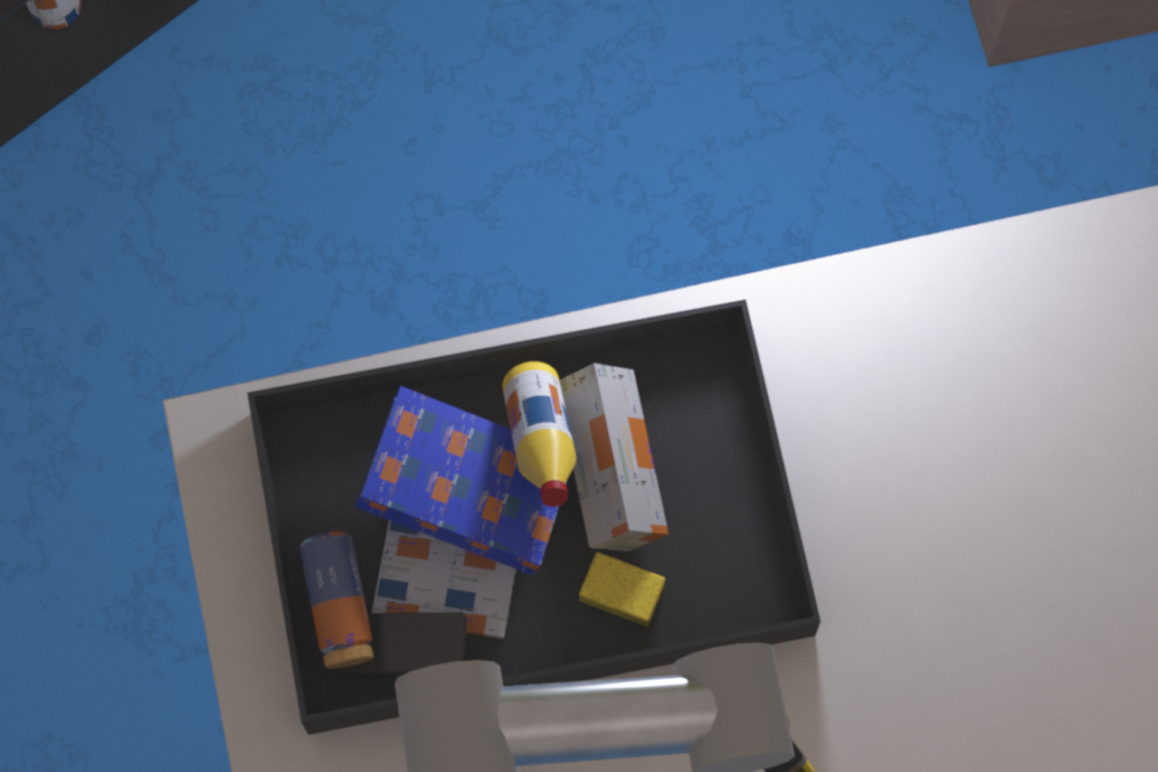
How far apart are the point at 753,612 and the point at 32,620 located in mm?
1217

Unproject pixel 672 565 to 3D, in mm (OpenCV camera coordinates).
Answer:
(110, 211, 3010)

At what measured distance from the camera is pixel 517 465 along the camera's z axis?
2.967 meters

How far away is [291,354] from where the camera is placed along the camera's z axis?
381.7 cm

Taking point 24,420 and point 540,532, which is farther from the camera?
point 24,420

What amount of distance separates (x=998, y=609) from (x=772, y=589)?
0.265 metres

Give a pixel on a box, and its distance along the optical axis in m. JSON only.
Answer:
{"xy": [612, 458], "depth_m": 2.955}

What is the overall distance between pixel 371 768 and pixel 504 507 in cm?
33.7

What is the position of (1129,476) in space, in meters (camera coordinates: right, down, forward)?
(0.655, 0.108, 3.044)

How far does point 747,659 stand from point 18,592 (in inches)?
64.87

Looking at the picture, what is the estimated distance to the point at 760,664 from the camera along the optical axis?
2.376 meters

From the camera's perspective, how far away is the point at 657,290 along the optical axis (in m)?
3.846

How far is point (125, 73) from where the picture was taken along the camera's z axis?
3.964m

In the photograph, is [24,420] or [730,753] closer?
[730,753]

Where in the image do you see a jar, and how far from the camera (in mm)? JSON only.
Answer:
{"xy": [336, 599], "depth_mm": 2903}

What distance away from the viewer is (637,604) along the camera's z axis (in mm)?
2958

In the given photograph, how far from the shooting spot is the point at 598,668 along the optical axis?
114.87 inches

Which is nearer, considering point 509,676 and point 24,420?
point 509,676

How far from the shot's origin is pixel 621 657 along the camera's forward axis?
2.902 metres
